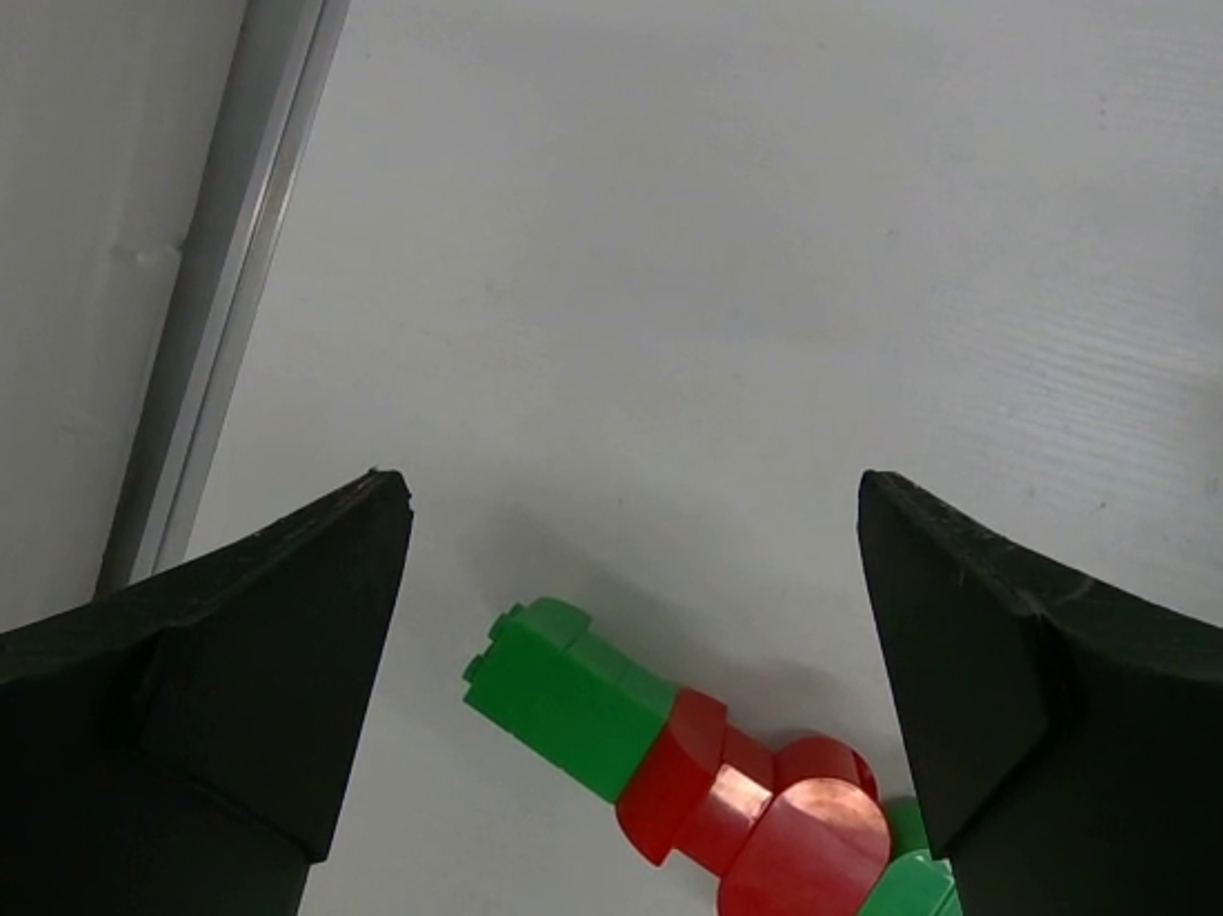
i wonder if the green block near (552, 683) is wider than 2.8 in No.
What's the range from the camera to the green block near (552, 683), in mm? 273
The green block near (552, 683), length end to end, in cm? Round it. 6
